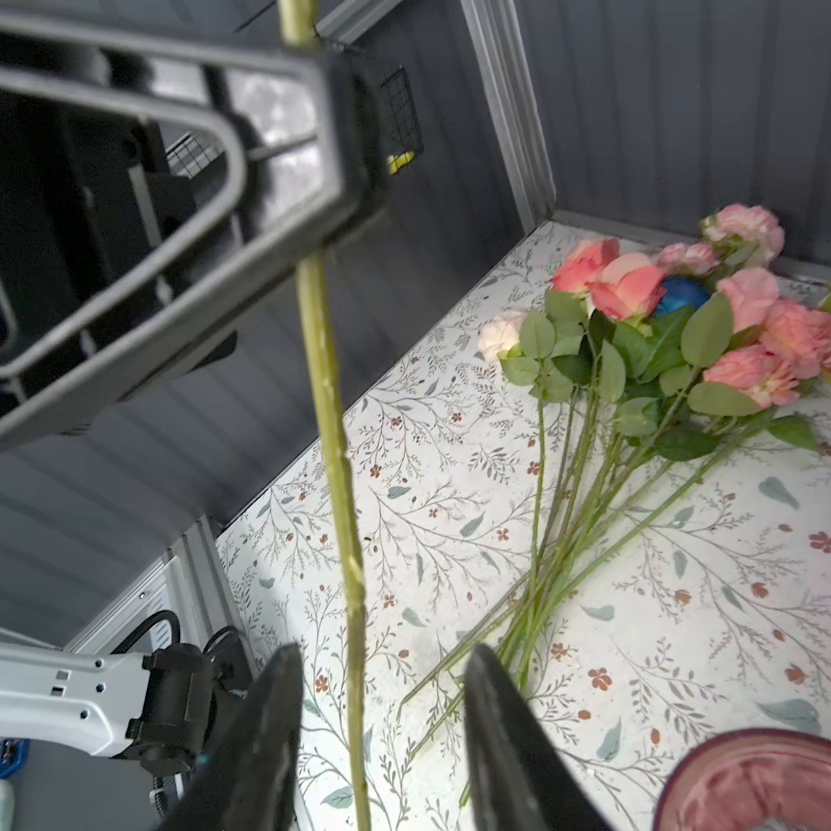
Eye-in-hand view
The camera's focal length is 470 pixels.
In the real world, how wide is the small pink rose at [752, 287]?

Approx. 3.8 centimetres

